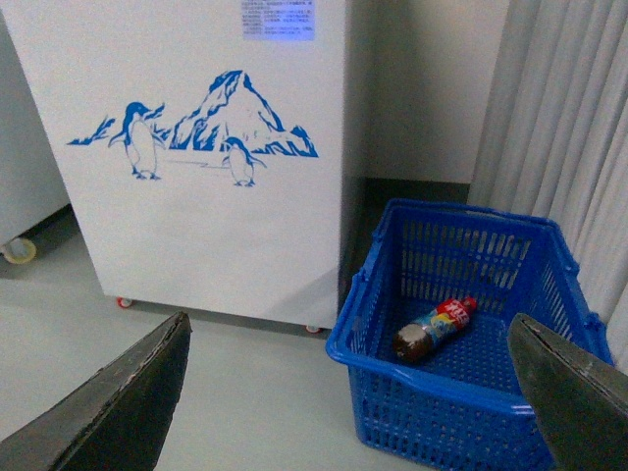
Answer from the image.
Depth-wise, of the point at (534, 91) and the point at (576, 71), the nearer is the point at (576, 71).
The depth at the point at (588, 233) is 58.2cm.
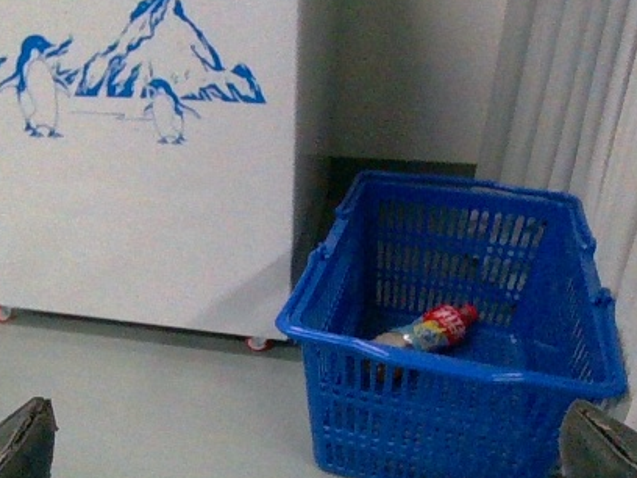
Depth-wise, of the point at (72, 78) and the point at (553, 103), the nearer is the point at (72, 78).
The depth at the point at (185, 160) is 80.3cm.
